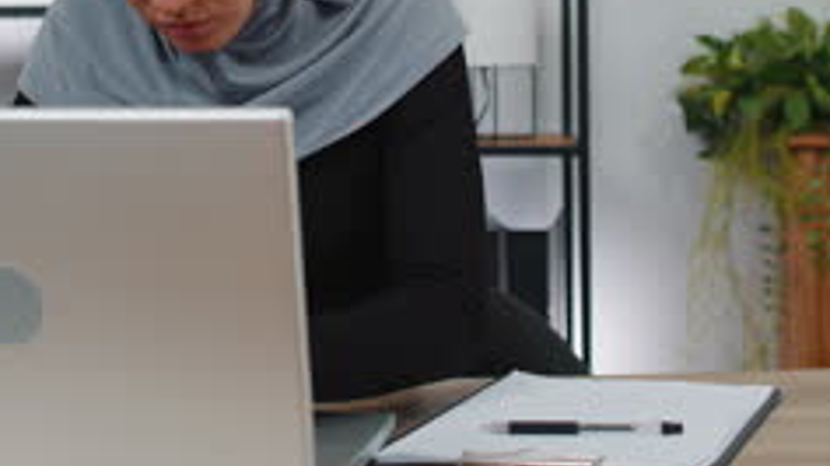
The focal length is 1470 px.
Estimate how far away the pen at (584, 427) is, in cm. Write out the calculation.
Edges: (505, 427), (685, 427)
True size parallel to the image plane ≈ 13.0 cm
Size in pixels = 685 − 505 = 180 px
Distance = focal length × true size / size in pixels = 1470 × 13.0 / 180 = 106.2 cm
